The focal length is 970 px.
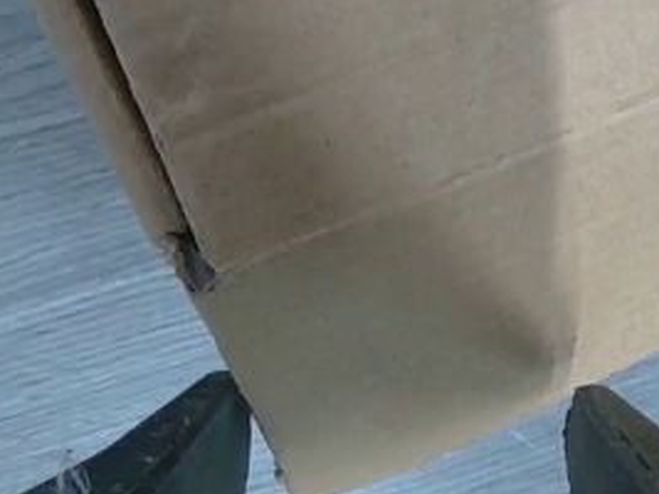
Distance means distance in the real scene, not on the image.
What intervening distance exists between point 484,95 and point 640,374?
0.142 metres

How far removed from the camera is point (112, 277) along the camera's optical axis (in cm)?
19.4

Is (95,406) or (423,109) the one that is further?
(95,406)

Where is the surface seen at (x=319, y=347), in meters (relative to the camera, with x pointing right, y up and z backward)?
(-0.001, -0.014, -0.132)

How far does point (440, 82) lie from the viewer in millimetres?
118

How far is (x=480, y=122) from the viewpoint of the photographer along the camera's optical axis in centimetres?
12.2

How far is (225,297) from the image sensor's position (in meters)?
0.125

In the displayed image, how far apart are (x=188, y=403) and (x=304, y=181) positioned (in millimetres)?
35

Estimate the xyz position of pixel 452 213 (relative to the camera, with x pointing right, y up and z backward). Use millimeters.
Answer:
(16, 4, -128)

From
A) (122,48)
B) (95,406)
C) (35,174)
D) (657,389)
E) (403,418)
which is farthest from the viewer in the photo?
(657,389)

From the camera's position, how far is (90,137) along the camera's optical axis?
18.1 centimetres

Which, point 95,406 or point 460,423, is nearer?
point 460,423

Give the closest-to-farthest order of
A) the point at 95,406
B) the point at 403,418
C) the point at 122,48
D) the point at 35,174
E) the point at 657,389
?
the point at 122,48, the point at 403,418, the point at 35,174, the point at 95,406, the point at 657,389

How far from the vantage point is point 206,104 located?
0.370 ft

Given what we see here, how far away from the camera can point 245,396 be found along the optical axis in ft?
0.437

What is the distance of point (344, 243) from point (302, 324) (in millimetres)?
13

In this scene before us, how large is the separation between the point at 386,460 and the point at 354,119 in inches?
2.16

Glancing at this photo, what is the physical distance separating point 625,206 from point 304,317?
48 mm

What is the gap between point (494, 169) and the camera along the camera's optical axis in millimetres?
126

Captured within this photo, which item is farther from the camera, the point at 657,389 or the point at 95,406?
the point at 657,389

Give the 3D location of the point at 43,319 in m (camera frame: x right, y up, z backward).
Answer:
(-0.056, -0.014, -0.195)

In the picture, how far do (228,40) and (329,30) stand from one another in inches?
0.46

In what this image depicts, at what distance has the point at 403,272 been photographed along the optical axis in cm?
13.0
